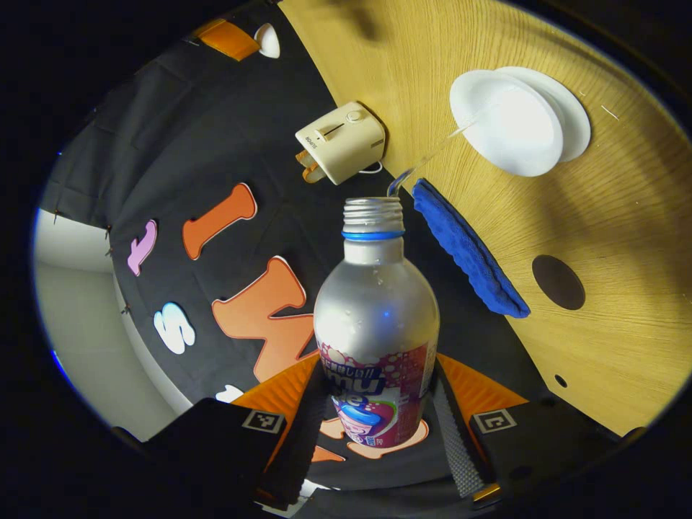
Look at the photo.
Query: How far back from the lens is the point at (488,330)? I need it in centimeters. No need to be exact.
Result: 46 cm
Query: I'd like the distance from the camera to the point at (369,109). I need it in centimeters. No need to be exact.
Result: 35 cm
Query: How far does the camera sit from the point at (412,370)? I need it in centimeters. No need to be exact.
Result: 9 cm
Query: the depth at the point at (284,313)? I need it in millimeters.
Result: 534 mm
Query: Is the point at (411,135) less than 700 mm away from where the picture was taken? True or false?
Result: true
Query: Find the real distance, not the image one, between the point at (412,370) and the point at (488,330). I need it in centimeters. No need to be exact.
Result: 51 cm
